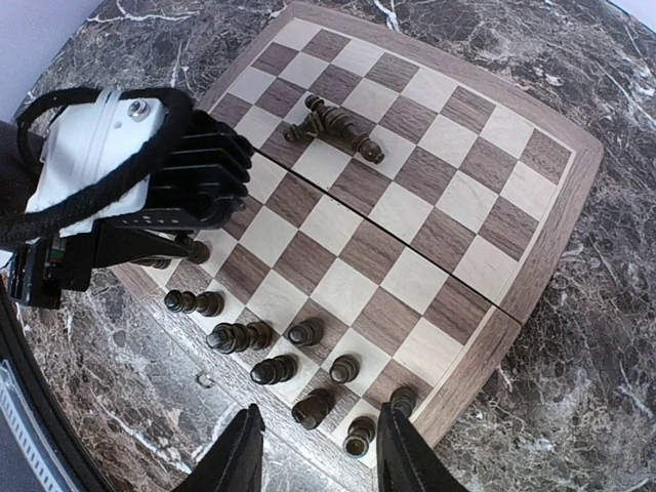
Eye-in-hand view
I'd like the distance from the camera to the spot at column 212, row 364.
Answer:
8.6 in.
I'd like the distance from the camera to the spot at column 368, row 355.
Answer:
7.7 in.
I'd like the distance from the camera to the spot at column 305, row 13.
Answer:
10.3 in.
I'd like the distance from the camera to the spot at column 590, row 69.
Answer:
8.5 in.
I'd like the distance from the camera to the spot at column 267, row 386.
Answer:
8.1 in.
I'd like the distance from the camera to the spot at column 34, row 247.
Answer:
4.4 in.
